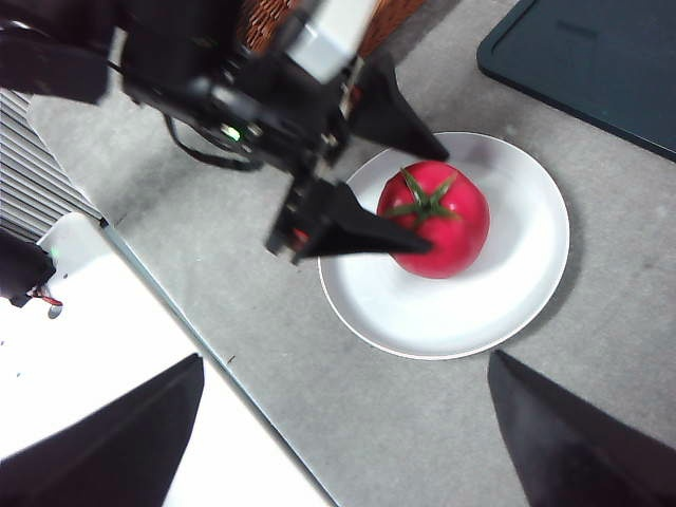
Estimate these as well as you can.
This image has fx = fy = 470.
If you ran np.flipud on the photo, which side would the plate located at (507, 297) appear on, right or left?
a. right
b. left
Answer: a
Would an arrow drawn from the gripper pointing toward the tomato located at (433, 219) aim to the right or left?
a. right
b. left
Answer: a
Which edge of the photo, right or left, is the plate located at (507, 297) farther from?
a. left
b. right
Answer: a
